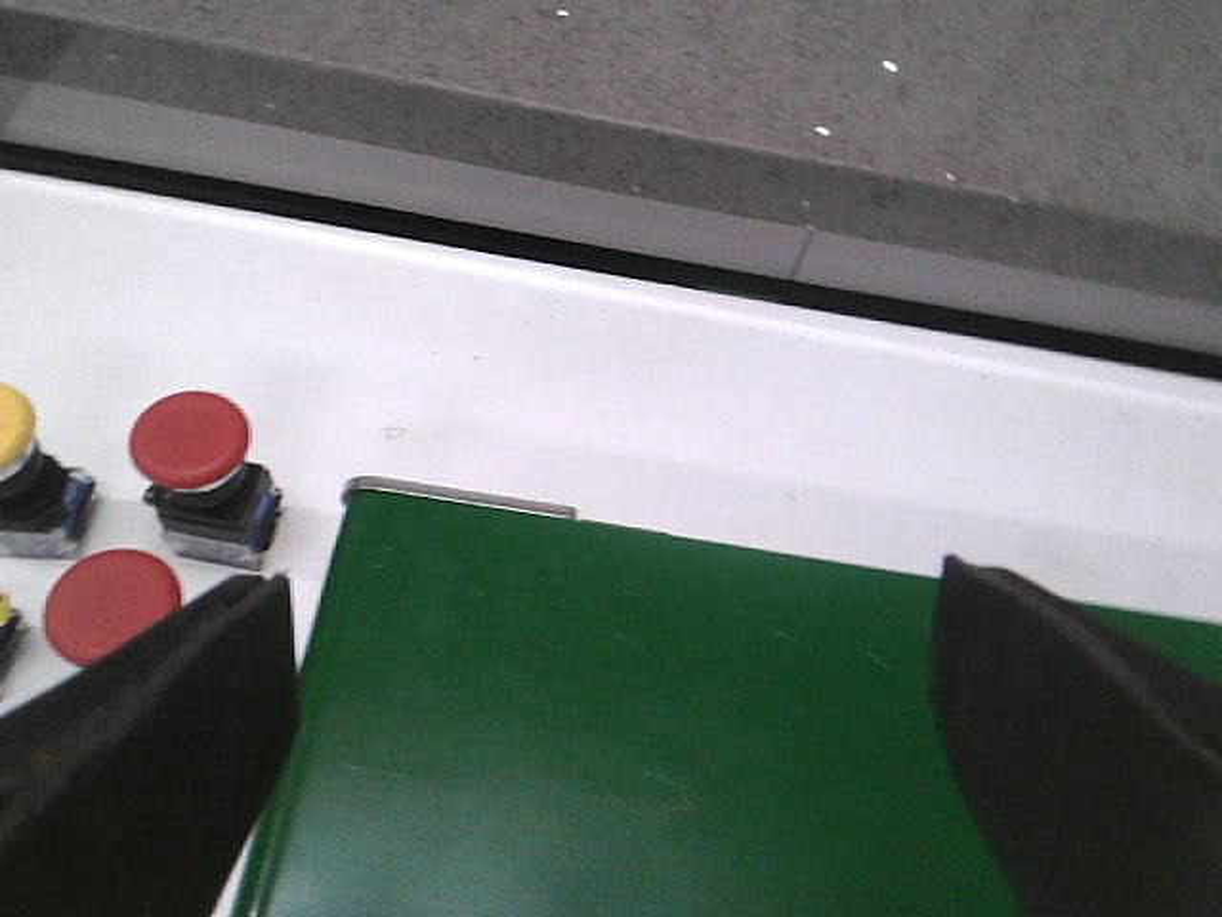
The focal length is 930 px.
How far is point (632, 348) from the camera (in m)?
0.461
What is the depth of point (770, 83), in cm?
43.8
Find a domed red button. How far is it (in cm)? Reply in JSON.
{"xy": [111, 593], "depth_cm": 28.3}
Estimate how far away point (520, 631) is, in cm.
30.1
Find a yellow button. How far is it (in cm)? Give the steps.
Location: (14, 405)
Opposite edges: (18, 390), (18, 457)
Size in the image = 457 - 390 = 67 px
True size: about 2.4 cm
Depth = focal length * true size / size in the image = 930 * 2.4 / 67 = 33.3 cm
